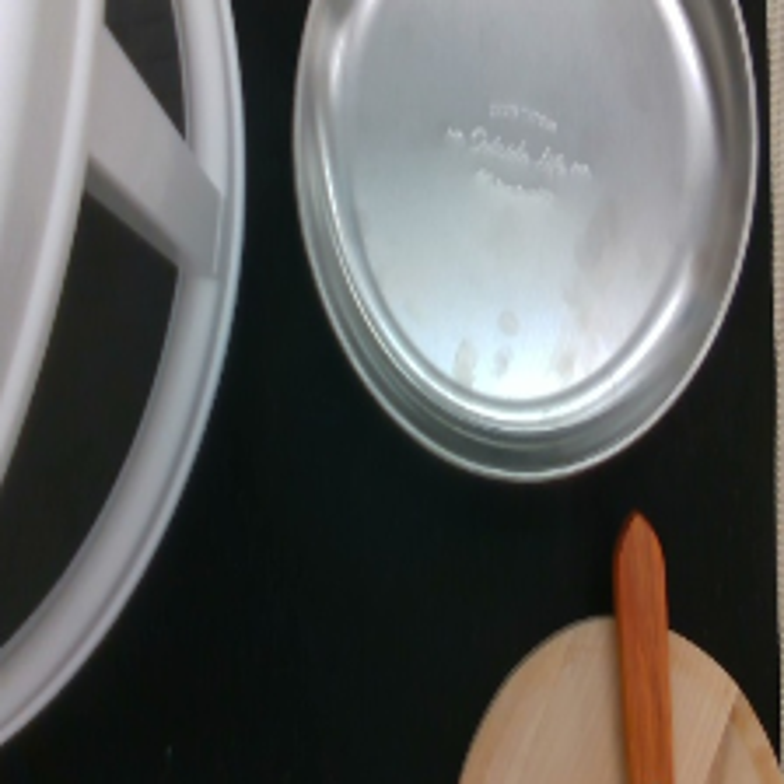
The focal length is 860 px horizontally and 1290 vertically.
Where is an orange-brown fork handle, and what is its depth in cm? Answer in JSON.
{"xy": [642, 649], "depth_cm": 30.6}
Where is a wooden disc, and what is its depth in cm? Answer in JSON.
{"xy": [586, 726], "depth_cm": 31.5}
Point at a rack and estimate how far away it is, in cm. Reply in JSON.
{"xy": [166, 351], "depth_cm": 30.0}
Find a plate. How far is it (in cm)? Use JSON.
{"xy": [537, 229], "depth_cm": 32.2}
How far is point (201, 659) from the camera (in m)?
0.317
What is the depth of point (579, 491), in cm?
32.0
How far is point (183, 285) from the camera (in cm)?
29.7
